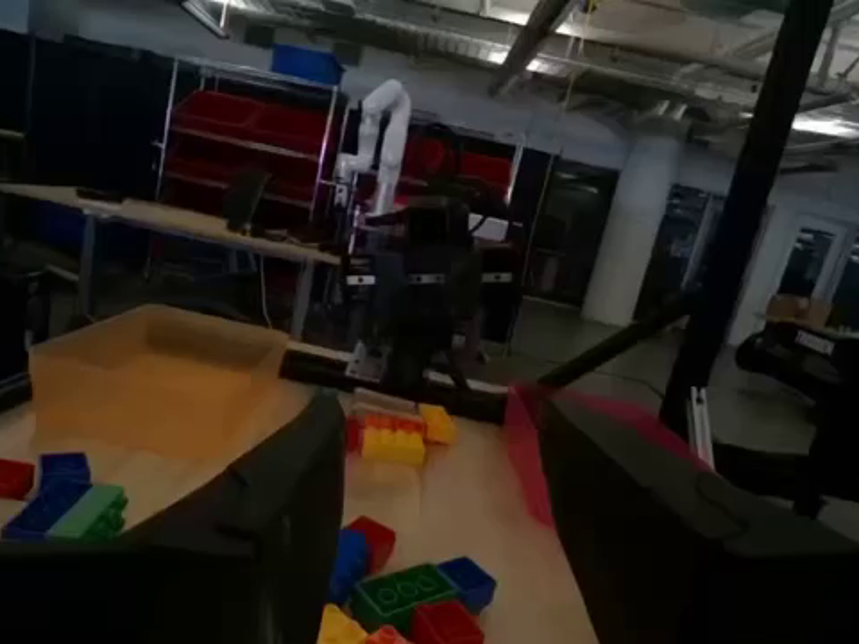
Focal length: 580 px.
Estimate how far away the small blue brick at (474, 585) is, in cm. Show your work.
True size ≈ 3.7 cm
Endpoints: (456, 558), (488, 605)
Size in pixels = sqrt((488 - 456)^2 + (605 - 558)^2) = 57 px
Distance from the camera = focal length * true size / size in pixels = 580 * 3.7 / 57 = 37.6 cm
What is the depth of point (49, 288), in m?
2.361
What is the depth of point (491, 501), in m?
0.560
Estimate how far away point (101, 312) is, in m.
3.339
